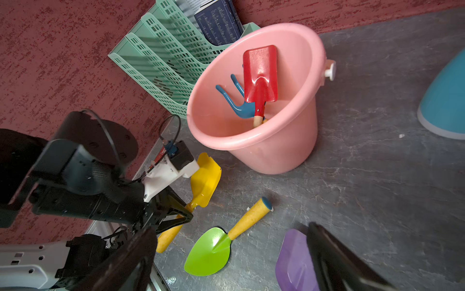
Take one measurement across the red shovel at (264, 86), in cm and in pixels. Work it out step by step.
Actual size ≈ 6.3 cm
Opposite edges: (244, 86), (277, 86)
Size in the image = 277 - 244 = 33 px
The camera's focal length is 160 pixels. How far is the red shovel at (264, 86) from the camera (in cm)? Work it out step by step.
Distance from the camera = focal length · actual size / size in the image = 160 · 6.3 / 33 = 30.5 cm
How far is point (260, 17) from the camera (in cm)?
54.1
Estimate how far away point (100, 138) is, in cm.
17.0
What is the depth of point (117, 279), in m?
0.07
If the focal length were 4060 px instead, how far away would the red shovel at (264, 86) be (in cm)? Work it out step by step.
Distance from the camera = focal length · actual size / size in the image = 4060 · 6.3 / 33 = 775.1 cm
